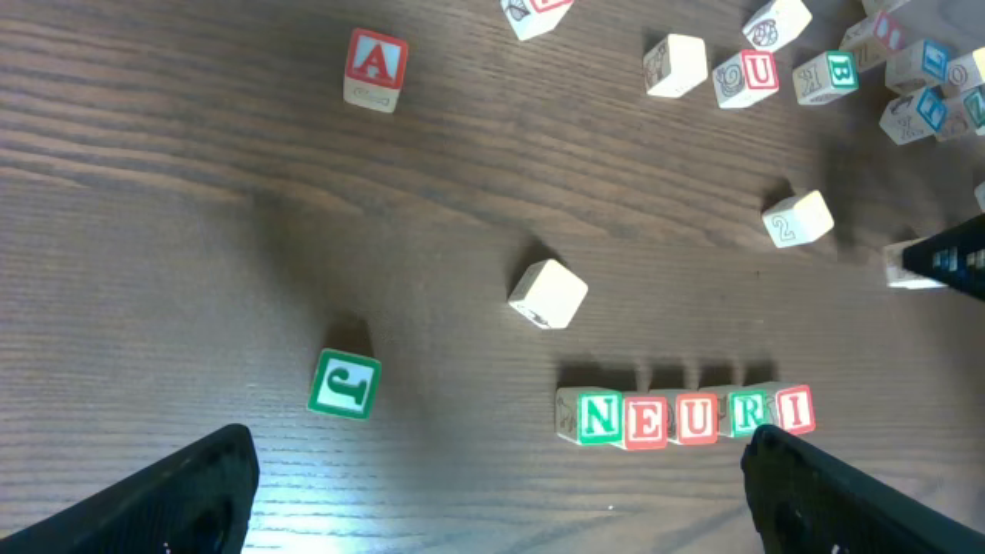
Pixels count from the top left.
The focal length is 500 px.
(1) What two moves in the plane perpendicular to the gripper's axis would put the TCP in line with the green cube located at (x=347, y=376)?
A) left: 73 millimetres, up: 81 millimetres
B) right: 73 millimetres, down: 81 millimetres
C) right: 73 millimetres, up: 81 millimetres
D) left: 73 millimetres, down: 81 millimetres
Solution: D)
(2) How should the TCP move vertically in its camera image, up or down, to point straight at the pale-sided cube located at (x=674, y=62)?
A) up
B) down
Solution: A)
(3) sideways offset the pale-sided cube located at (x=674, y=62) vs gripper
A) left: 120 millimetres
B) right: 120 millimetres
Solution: B)
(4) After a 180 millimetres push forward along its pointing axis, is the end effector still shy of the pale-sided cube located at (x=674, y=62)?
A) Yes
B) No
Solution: A)
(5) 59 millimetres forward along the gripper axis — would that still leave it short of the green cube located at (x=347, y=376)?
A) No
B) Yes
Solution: B)
